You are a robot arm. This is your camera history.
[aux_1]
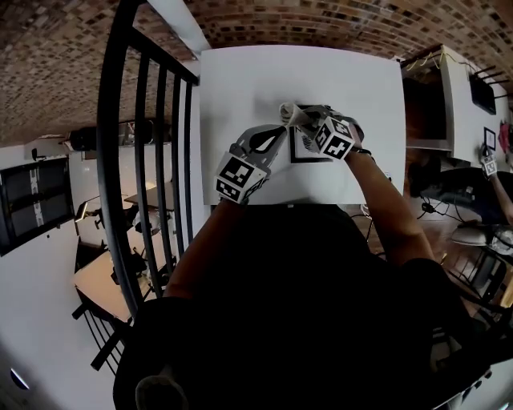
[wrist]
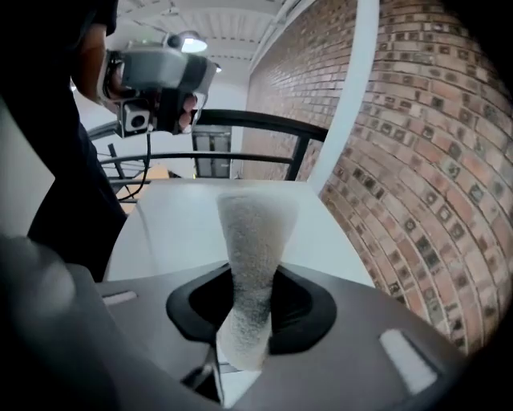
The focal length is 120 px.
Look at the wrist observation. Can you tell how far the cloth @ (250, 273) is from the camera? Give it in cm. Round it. 9
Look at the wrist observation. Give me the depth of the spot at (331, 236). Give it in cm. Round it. 30
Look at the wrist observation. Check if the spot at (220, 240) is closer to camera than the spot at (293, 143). yes
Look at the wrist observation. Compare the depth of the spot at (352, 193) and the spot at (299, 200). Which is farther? spot at (352, 193)
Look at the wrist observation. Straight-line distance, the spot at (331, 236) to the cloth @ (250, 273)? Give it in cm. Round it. 30
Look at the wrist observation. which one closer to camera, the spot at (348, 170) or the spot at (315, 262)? spot at (315, 262)
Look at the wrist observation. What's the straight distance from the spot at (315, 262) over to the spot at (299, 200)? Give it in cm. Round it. 21
